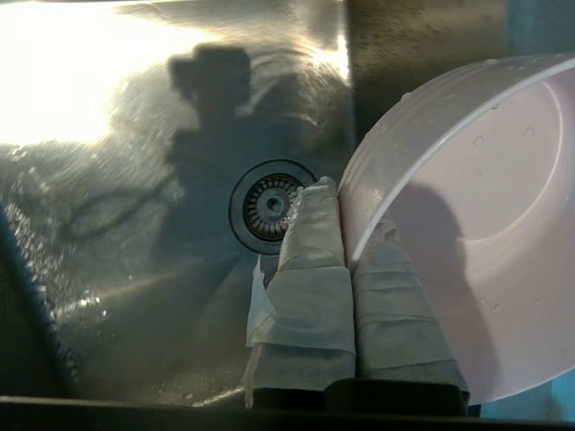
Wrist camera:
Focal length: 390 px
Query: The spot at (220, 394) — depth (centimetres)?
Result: 49.3cm.
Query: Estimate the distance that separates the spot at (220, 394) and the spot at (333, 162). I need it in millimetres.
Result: 329mm.
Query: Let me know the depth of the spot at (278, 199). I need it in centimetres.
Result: 46.7cm.
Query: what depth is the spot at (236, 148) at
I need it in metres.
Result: 0.432m.
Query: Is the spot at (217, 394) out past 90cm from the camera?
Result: No.
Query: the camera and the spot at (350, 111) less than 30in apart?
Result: Yes.
